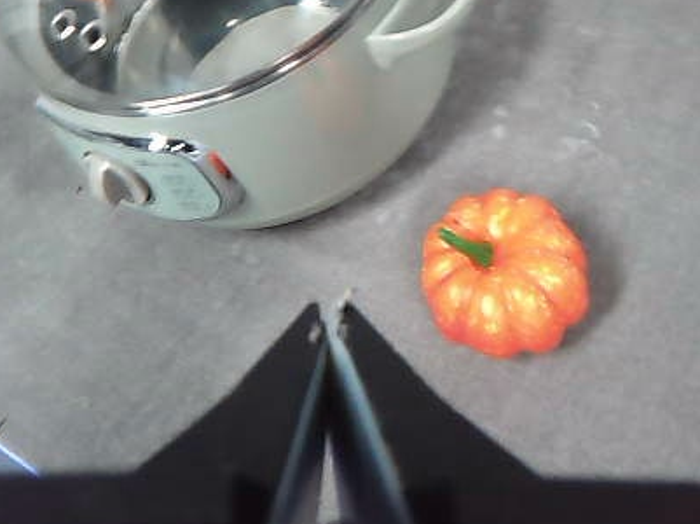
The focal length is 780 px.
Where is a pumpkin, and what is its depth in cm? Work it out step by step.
Position in the image: (503, 273)
Opposite edges: (421, 273), (589, 273)
Size in the image = 589 − 421 = 168 px
Actual size ≈ 7.8 cm
Depth = focal length × actual size / size in the image = 780 × 7.8 / 168 = 36.2 cm
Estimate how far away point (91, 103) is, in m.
0.38
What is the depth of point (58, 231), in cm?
52.0
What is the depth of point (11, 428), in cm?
45.2
